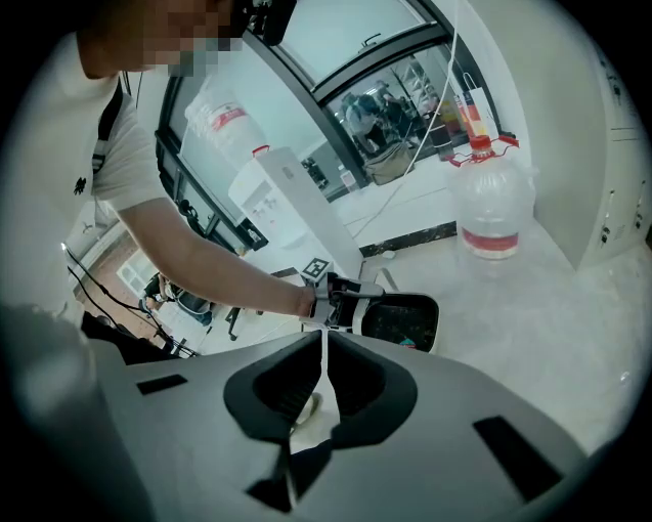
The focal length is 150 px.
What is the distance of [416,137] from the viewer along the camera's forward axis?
2.492ft

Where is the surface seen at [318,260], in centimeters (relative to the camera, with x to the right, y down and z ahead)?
(-1.7, -0.1, 37.2)

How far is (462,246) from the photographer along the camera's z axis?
50.0cm

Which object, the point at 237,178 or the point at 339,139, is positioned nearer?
the point at 237,178

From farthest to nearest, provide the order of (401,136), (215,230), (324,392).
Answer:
(215,230)
(401,136)
(324,392)

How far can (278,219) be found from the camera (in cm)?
69.9

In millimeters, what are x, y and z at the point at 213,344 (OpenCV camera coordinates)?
(-1251, 923, 1367)

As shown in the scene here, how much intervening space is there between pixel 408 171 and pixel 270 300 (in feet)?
2.865

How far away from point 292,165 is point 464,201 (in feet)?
2.290

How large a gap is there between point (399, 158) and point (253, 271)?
831mm

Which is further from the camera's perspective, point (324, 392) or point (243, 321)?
point (243, 321)

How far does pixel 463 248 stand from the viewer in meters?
0.494

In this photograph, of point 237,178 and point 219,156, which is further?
point 219,156

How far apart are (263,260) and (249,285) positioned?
1.278m

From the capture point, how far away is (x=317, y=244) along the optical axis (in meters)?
0.722

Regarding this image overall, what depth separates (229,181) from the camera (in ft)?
4.245

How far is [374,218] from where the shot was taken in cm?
82.0

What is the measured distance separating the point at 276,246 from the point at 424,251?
81.1 cm

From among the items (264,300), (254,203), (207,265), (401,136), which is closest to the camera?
(207,265)

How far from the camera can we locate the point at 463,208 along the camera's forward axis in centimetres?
39.2

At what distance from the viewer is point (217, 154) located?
1.105 metres

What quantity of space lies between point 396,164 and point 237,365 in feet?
3.004

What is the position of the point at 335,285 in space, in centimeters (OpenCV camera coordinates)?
(2.0, 5.3, 33.6)
